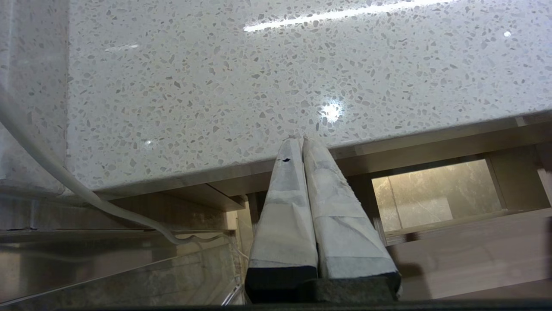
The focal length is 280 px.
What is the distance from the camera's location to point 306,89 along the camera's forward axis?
175 millimetres

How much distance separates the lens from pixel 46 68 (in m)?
0.163

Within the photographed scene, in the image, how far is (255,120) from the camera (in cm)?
17.1

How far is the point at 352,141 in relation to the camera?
0.544 feet

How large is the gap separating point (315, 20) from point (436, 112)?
10.0 cm

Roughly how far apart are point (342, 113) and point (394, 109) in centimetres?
3.3

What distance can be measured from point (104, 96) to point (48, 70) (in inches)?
1.20

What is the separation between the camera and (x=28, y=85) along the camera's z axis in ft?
0.508

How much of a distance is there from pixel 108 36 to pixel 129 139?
7.7 cm

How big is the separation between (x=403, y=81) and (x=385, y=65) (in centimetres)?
1.5

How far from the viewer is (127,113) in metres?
0.174

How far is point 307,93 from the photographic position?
0.174 metres

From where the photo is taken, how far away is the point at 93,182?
0.537 feet

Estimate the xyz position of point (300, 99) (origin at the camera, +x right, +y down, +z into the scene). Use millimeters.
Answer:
(19, -37, 173)

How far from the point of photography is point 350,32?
0.185m

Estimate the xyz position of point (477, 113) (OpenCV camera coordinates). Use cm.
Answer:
(12.8, -2.8, 16.8)

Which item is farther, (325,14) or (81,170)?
(325,14)

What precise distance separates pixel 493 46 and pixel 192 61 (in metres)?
0.199

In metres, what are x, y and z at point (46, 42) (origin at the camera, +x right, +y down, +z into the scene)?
(-0.133, -0.069, 0.166)
